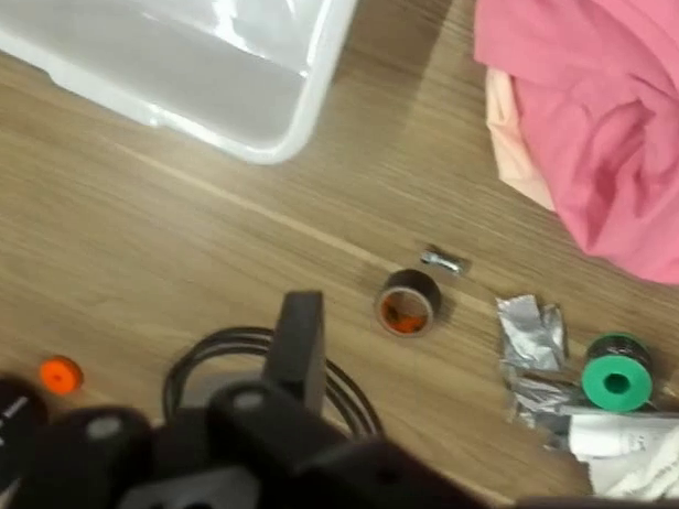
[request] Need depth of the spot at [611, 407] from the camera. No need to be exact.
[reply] 61 cm.
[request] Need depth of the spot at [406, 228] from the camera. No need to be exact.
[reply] 62 cm.
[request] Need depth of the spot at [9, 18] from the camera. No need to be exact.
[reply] 55 cm.
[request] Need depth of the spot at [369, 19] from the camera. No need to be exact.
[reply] 55 cm.
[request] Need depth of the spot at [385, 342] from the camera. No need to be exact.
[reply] 68 cm.
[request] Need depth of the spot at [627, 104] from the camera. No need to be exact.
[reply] 48 cm.
